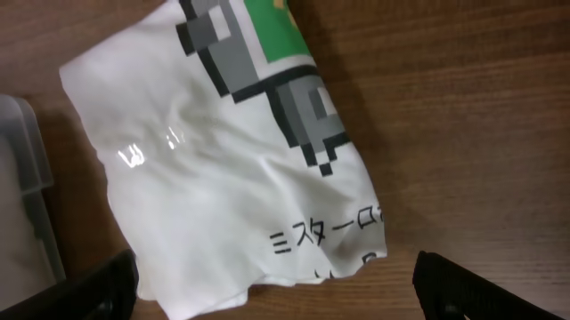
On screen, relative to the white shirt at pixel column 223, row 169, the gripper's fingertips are lower.
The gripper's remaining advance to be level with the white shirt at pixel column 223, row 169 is 6.7 cm.
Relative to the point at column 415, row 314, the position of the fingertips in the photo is higher.
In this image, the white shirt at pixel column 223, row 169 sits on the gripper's left.
